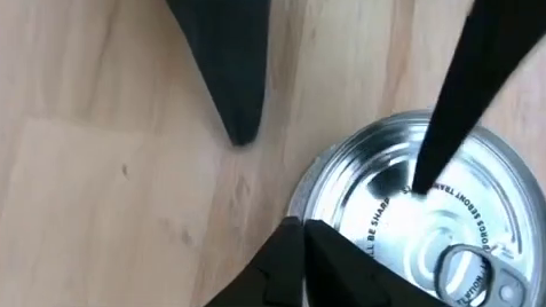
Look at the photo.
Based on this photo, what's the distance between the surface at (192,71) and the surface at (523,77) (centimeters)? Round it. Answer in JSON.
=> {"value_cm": 14}
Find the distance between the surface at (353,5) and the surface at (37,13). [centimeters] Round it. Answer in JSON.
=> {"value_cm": 12}
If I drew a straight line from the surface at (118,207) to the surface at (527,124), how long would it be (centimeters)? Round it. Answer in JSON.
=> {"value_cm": 17}
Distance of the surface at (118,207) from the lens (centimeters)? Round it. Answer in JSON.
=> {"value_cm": 13}
